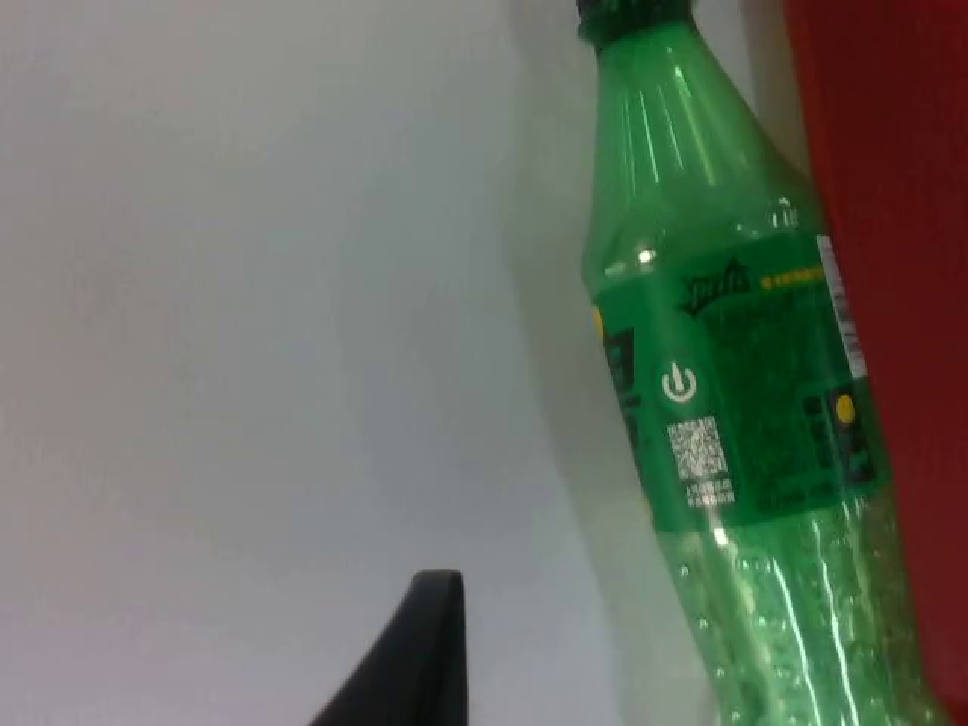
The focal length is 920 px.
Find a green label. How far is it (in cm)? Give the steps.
Pixel: (741, 387)
Endpoints: (710, 254), (774, 517)
Apparent span = √((774 − 710)² + (517 − 254)²) = 271 px
Real span ≈ 6.0 cm
Depth = focal length × real span / apparent span = 920 × 6.0 / 271 = 20.4 cm
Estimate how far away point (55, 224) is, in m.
0.25
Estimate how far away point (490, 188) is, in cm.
26.2
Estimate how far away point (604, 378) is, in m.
0.26
